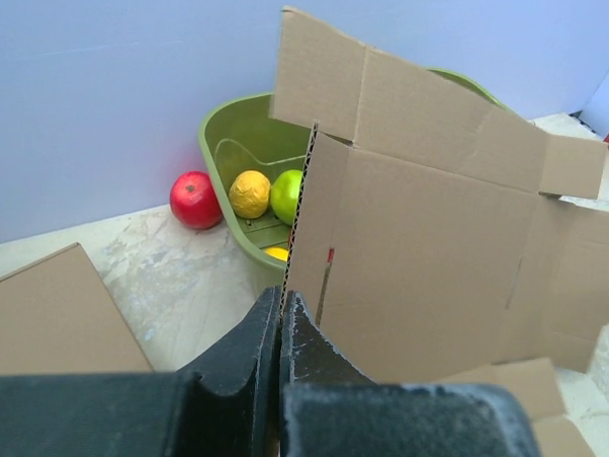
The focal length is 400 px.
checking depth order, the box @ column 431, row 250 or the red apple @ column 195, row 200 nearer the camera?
The box
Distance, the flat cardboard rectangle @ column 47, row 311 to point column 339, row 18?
47.3 cm
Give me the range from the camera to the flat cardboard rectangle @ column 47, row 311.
40.5 cm
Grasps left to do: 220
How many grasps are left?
220 grasps
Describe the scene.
A green bin holding a yellow and a green fruit-like item stands on a pale surface against a light blue-grey wall, with a round red fruit beside it. A large piece of unfolded cardboard blocks much of the bin, and another piece of cardboard lies at the left. Dark gripper fingers reach in from the bottom edge.
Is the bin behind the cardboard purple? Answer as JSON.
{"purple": false, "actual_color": "green"}
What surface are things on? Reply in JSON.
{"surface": "pale, marbled-looking surface"}
